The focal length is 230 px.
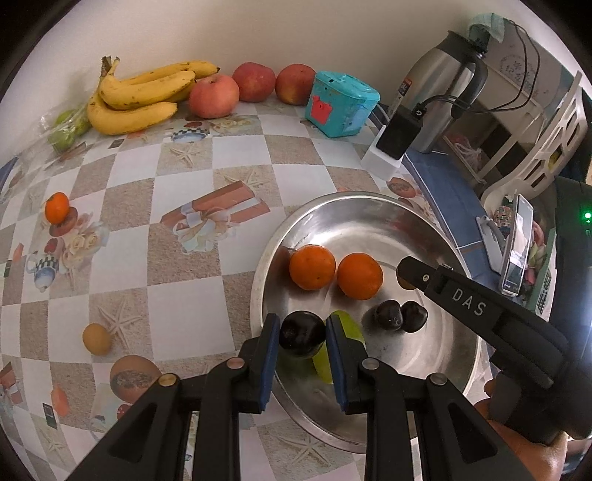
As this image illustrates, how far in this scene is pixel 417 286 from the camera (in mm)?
148

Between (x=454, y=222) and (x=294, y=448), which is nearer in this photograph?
(x=294, y=448)

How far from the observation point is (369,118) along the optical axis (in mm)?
372

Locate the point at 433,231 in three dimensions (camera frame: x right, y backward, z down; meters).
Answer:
(0.150, -0.223, -0.033)

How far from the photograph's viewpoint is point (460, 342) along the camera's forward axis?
18.9cm

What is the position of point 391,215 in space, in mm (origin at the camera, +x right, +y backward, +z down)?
(98, -226, -48)

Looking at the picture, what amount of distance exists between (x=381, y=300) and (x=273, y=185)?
160 mm

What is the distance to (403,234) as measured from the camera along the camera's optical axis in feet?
0.77

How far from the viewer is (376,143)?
262mm

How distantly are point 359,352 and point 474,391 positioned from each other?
25.4 centimetres

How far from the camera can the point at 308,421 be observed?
0.386 feet

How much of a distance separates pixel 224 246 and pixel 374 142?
0.25 meters

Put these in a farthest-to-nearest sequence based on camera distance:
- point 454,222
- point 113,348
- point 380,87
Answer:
1. point 380,87
2. point 454,222
3. point 113,348

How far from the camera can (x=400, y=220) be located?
0.23 m

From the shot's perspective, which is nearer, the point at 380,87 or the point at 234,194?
the point at 234,194

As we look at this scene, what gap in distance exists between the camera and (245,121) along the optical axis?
0.27 metres

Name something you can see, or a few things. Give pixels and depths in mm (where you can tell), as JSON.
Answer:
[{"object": "checked tablecloth", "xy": [118, 207], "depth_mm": 177}, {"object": "teal box", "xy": [340, 104], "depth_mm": 247}, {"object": "dark plum", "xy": [302, 333], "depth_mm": 115}, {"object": "steel jug", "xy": [440, 100]}, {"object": "small brown fruit", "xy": [96, 339]}, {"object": "steel bowl", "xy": [374, 202], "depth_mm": 215}]

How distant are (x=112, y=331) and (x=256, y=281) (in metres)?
0.14
